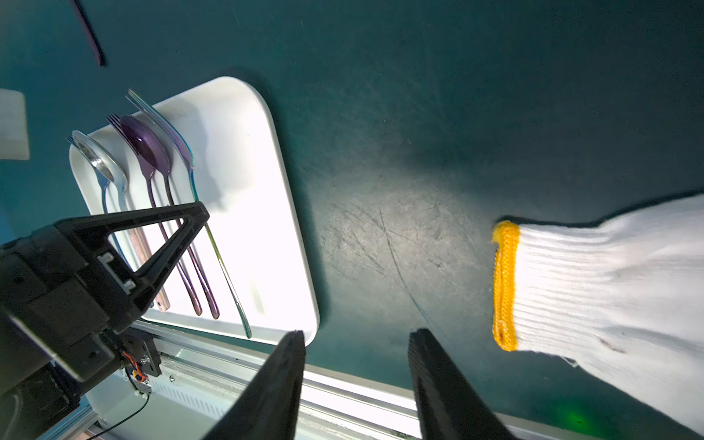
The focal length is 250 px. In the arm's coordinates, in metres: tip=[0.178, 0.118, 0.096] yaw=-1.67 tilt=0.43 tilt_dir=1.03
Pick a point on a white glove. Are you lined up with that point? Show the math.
White glove: pixel (609, 282)
Spot straight below the gripper: (407, 255)
Gap right in the picture ≈ 0.107 m
Gap up in the picture ≈ 0.009 m (measured in the arm's xy plane; from this camera angle, the point appears below the landing spot)
Picture right, in the arm's axes = (cos(yaw), sin(yaw)) = (cos(-1.67), sin(-1.67)) = (-0.099, -0.995)
Picture up, in the arm's axes = (-sin(yaw), cos(yaw)) = (0.995, -0.099)
Move = gap right · picture right + gap up · picture up = 0.107 · (-0.099, -0.995) + 0.009 · (0.995, -0.099) = (-0.002, -0.107) m
New position = tip + move = (0.178, 0.118) + (-0.002, -0.107) = (0.176, 0.011) m
Distance to move = √((-0.002)² + (-0.107)²) = 0.107 m
Lined up (within 0.02 m)? 0.107 ≥ 0.02, so no
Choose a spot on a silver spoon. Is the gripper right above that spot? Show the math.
Silver spoon: pixel (99, 160)
Spot straight below the gripper: (407, 255)
Gap right in the picture ≈ -0.331 m
Gap up in the picture ≈ 0.051 m
Picture right, in the arm's axes = (cos(yaw), sin(yaw)) = (cos(-1.67), sin(-1.67)) = (-0.099, -0.995)
Picture up, in the arm's axes = (-sin(yaw), cos(yaw)) = (0.995, -0.099)
Move = gap right · picture right + gap up · picture up = -0.331 · (-0.099, -0.995) + 0.051 · (0.995, -0.099) = (0.084, 0.324) m
New position = tip + move = (0.178, 0.118) + (0.084, 0.324) = (0.262, 0.442) m
Distance to move = √(0.084² + 0.324²) = 0.335 m
Lined up (within 0.02 m)? 0.335 ≥ 0.02, so no
